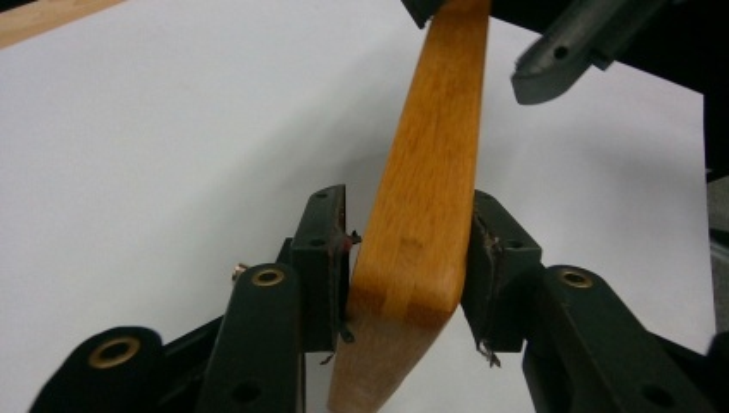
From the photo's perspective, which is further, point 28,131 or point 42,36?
point 42,36

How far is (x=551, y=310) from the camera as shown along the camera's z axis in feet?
0.218

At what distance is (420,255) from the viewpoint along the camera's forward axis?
0.248ft

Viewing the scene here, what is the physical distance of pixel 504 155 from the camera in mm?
271

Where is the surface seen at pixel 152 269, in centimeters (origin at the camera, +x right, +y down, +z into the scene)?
(-10.7, 3.1, 18.7)

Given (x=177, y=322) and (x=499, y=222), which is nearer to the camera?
(x=499, y=222)

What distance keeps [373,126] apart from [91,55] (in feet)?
0.732

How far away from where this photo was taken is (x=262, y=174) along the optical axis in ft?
0.762

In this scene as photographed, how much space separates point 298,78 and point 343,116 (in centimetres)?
5.5

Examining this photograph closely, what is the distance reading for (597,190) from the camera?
260 millimetres

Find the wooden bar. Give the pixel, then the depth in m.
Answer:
[434,155], 0.090 m

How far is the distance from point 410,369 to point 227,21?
34.8 cm

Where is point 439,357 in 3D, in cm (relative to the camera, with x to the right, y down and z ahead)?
(3.6, 7.2, 17.8)

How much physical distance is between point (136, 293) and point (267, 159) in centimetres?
10.6

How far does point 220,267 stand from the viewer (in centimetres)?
19.2

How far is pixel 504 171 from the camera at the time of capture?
0.855ft

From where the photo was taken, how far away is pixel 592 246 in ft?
0.752

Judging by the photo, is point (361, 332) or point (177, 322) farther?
point (177, 322)
